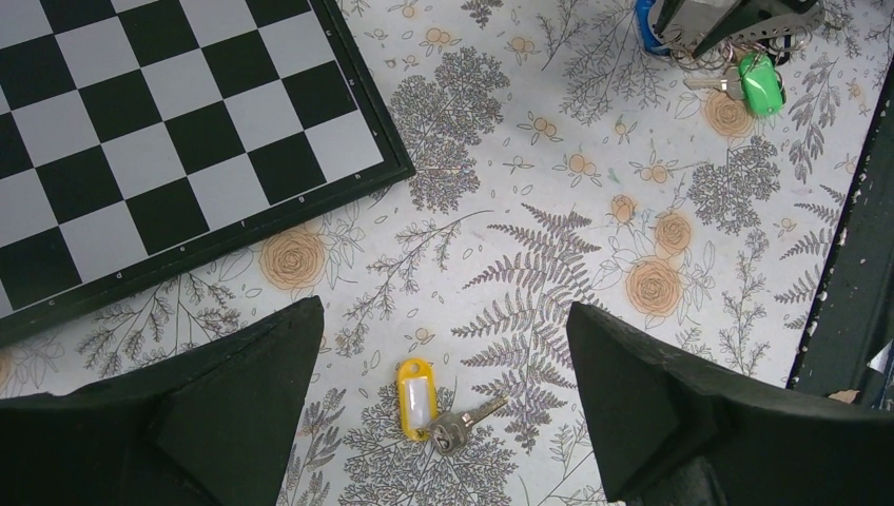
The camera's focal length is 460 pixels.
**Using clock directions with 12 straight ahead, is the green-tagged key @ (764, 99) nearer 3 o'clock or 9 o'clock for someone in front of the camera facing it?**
9 o'clock

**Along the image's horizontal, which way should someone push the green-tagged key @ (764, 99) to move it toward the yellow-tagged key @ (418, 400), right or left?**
left

